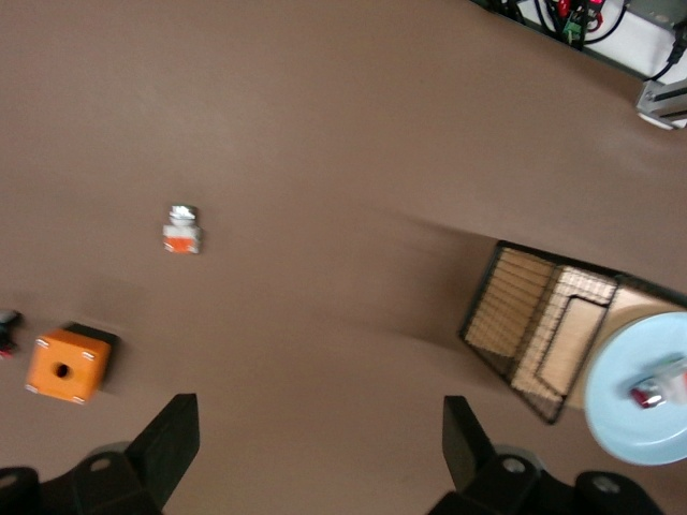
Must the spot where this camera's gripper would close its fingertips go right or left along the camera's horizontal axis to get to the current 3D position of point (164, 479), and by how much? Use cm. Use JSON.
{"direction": "left", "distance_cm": 4.4}

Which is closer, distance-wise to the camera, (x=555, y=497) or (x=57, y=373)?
(x=555, y=497)

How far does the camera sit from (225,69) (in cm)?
54.2

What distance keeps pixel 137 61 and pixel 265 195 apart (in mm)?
234

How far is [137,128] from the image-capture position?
1.796 feet

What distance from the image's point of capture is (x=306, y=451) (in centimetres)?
64.3

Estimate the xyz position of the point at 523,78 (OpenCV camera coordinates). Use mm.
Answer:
(244, -253, 572)

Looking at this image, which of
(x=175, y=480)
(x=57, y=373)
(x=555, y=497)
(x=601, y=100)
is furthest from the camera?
(x=601, y=100)

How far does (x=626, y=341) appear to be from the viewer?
475 millimetres

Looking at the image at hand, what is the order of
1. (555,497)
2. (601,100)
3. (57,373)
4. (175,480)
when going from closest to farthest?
1. (555,497)
2. (175,480)
3. (57,373)
4. (601,100)

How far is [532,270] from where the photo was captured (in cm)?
50.8

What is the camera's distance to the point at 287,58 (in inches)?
21.48

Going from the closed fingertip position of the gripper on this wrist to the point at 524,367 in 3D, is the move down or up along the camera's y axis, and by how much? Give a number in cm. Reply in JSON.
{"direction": "down", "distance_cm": 5.5}

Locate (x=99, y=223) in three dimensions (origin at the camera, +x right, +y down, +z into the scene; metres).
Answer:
(-0.338, -0.052, 0.565)

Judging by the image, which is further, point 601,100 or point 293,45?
point 601,100

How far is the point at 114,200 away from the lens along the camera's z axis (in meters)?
0.561

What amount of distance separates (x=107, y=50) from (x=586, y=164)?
26.36 inches

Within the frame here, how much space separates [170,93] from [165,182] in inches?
4.57

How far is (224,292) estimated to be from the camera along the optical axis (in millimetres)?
593

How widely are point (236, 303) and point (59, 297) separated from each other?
0.245m

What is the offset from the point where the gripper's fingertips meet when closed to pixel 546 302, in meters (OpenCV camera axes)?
(0.232, -0.018, 0.294)

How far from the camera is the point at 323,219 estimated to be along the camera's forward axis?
58.5 cm

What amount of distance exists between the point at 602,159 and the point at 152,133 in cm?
63.1

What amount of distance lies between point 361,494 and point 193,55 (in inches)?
27.15

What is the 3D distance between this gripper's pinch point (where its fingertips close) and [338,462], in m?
0.548

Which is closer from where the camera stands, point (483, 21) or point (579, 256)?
point (483, 21)

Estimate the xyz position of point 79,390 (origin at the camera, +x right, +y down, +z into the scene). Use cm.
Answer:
(-34.8, 16.7, 53.7)
